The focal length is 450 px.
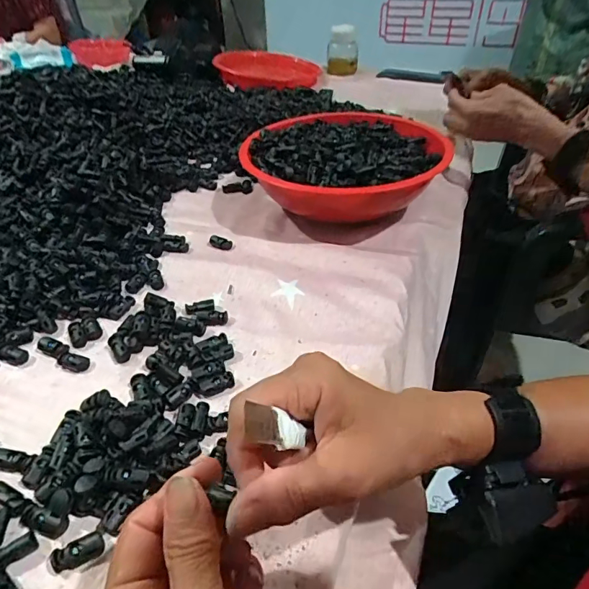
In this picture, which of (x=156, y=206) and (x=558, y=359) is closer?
(x=156, y=206)

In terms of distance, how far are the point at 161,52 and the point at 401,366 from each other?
3.122 feet

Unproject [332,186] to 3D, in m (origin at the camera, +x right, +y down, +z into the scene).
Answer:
(0.038, -0.108, 0.450)

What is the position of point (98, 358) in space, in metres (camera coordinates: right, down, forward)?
(-0.166, 0.055, 0.378)

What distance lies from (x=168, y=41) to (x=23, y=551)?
1.054 m

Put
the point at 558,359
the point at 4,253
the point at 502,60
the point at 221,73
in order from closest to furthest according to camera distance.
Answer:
the point at 4,253
the point at 558,359
the point at 221,73
the point at 502,60

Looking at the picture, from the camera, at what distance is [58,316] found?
16.38 inches

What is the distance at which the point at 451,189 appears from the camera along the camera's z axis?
2.004 ft

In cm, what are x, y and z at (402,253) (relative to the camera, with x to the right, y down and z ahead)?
(11.6, -4.4, 48.0)

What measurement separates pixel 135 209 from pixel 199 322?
0.718 ft

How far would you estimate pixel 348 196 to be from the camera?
44.9 centimetres

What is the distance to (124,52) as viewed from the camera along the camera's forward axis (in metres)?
1.208

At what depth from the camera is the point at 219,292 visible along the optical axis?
1.459ft

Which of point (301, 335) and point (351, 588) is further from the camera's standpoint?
point (301, 335)

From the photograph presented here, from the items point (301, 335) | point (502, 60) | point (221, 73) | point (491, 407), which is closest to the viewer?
point (491, 407)

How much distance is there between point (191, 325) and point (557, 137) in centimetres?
49.7

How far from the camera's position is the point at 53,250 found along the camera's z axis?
45.5 cm

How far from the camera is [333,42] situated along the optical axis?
0.998 metres

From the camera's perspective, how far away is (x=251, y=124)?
27.52 inches

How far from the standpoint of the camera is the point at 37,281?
426 millimetres

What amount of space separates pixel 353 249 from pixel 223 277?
0.468 feet

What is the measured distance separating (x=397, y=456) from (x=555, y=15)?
169.3cm
